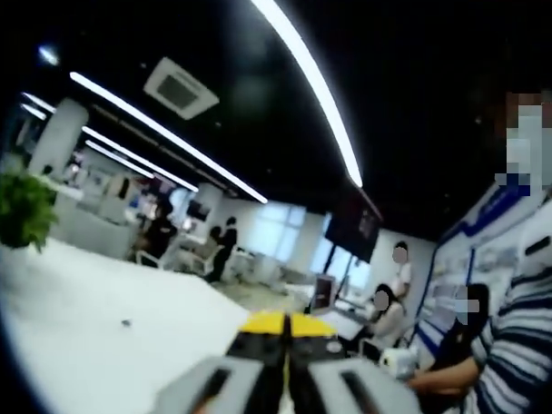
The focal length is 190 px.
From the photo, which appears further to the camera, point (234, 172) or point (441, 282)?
point (234, 172)

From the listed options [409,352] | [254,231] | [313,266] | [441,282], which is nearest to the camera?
[409,352]

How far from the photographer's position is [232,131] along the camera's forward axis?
3.06 meters

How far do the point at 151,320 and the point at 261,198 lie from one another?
207.15 inches

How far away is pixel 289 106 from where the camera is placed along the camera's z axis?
221.9 centimetres

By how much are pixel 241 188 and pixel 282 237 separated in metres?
2.15

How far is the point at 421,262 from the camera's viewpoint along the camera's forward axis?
10.365 ft

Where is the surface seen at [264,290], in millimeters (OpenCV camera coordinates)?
(-299, 2038, 4375)

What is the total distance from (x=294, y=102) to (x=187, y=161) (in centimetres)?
377.5

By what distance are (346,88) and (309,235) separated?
379.4 centimetres

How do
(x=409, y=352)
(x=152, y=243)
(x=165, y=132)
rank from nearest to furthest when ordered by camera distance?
(x=409, y=352) < (x=152, y=243) < (x=165, y=132)

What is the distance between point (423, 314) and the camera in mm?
2241

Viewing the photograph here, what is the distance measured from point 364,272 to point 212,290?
374.6cm

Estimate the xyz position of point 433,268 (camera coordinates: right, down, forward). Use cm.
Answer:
(325.2, 119.0, 277.5)

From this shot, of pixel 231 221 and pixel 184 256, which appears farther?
pixel 231 221

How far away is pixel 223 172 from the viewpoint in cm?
459.2

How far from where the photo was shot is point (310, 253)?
459.7 cm

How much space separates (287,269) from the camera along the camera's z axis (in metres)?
4.50

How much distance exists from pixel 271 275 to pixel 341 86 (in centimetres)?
415.7

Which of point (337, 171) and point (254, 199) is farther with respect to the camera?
point (254, 199)

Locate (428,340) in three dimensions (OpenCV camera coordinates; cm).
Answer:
(219.6, 187.7, 152.6)

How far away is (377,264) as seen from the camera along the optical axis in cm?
374.8

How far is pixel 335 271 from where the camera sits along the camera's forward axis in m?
4.12
